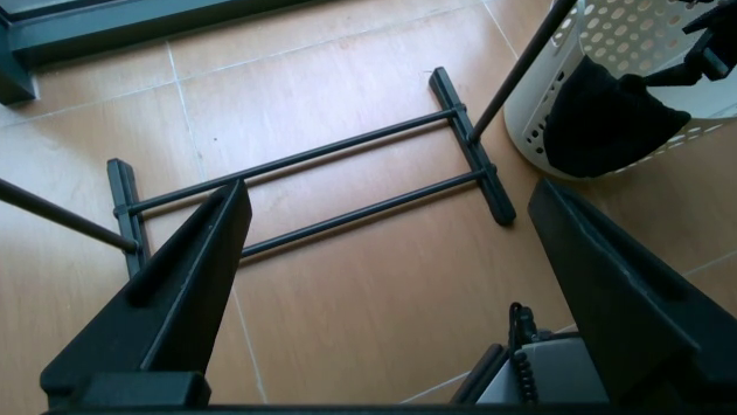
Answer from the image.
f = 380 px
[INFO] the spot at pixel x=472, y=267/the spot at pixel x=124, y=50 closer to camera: the spot at pixel x=472, y=267
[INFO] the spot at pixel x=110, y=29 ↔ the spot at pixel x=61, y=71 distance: 0.172 m
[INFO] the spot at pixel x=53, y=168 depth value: 0.860 m
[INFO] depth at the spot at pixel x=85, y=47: 0.944 m
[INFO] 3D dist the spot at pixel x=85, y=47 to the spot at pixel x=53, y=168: 0.328 m
